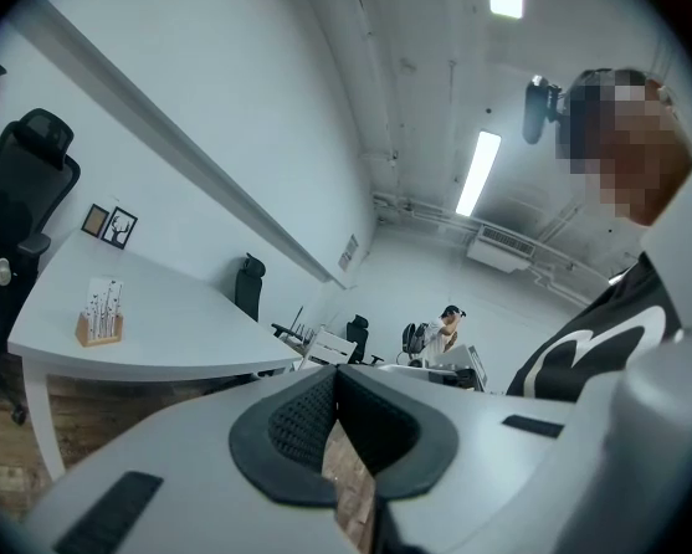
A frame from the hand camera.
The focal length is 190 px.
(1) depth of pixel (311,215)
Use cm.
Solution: About 184.2 cm from the camera.
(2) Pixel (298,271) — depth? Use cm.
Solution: The depth is 220.1 cm.
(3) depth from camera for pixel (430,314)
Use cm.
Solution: Maybe 294.3 cm.
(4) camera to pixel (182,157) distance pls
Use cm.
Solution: Estimated at 76.3 cm.
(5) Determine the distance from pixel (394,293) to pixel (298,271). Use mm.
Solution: 1768 mm
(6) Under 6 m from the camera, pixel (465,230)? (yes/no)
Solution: yes
